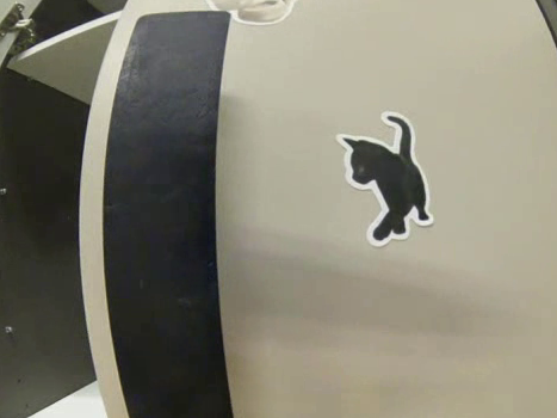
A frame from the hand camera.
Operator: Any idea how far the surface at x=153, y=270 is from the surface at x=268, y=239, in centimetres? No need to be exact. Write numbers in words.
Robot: Four centimetres.
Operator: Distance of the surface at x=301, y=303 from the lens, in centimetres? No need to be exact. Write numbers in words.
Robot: Thirteen centimetres.
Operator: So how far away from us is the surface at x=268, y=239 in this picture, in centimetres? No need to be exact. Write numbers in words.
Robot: Thirteen centimetres.
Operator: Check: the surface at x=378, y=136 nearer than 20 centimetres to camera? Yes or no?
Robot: Yes.
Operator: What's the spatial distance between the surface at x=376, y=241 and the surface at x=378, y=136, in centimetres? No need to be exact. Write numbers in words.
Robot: Five centimetres.
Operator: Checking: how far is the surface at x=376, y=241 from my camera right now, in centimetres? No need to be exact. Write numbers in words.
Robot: Thirteen centimetres.
